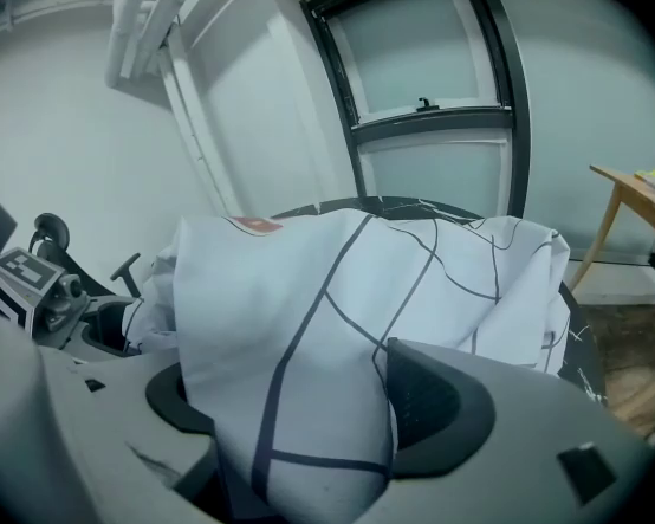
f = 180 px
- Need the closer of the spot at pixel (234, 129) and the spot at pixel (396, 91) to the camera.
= spot at pixel (396, 91)
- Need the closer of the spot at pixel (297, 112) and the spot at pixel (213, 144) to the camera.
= spot at pixel (297, 112)
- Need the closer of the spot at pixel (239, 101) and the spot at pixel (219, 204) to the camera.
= spot at pixel (239, 101)
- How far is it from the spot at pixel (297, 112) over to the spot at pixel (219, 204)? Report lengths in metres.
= 0.752
